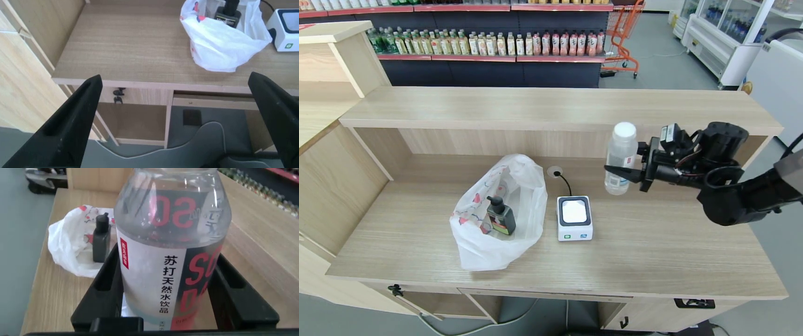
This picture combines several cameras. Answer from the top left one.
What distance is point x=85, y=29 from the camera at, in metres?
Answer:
0.60
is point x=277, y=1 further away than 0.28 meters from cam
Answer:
Yes.
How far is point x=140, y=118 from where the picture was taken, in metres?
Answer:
1.08
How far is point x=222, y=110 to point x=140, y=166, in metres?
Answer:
0.61
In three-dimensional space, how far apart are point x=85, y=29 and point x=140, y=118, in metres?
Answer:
0.61
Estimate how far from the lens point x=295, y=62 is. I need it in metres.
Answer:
0.51
